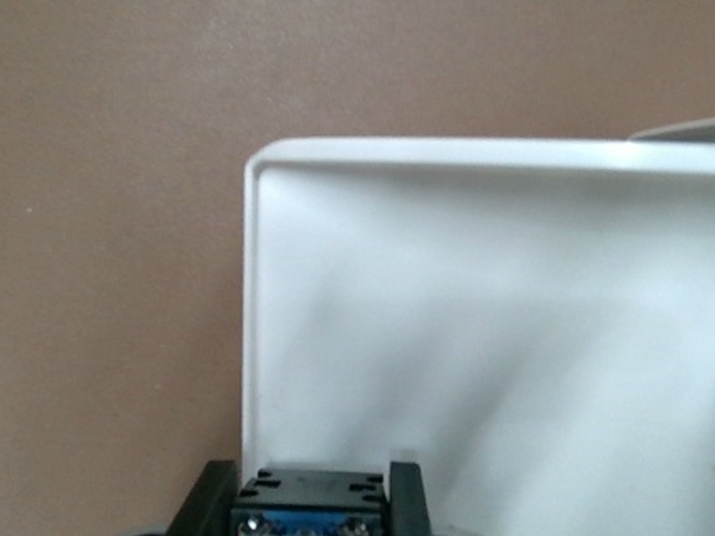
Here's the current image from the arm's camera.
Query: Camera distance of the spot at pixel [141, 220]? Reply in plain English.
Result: Relative to the camera, the spot at pixel [141, 220] sits at a depth of 0.242 m.
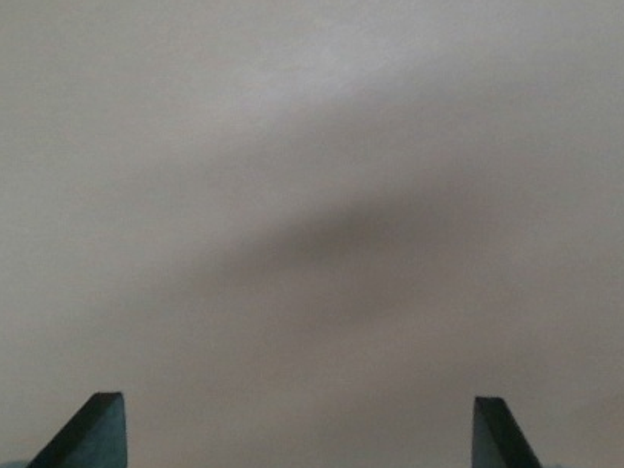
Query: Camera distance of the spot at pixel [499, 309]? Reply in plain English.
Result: Relative to the camera, the spot at pixel [499, 309] sits at a depth of 0.428 m.
